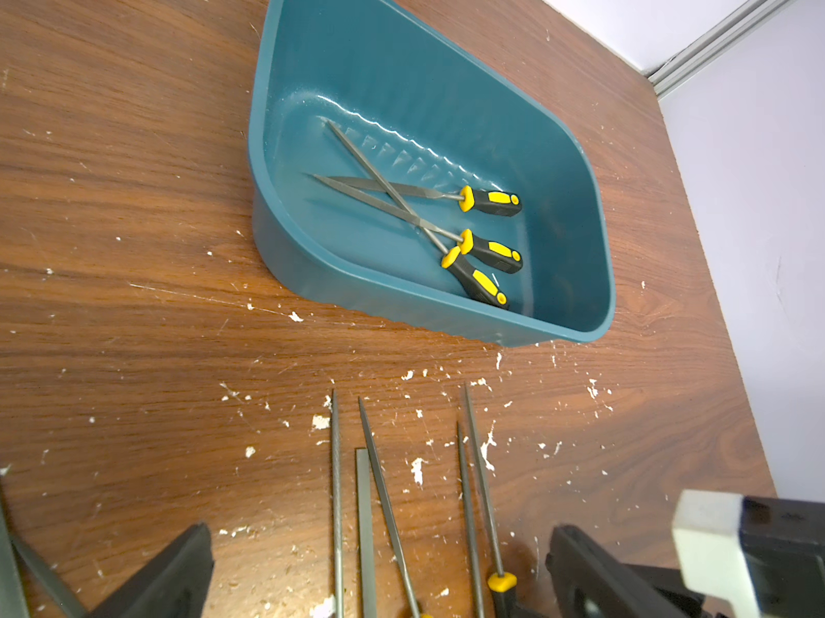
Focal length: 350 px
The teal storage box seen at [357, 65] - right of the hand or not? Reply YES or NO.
NO
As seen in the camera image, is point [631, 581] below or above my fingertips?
below
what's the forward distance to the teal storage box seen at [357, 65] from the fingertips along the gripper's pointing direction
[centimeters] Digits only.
20.6
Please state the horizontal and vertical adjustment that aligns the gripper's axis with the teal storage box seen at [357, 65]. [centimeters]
1.2 to the left / 13.2 up
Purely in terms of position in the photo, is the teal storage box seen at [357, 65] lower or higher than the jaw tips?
higher
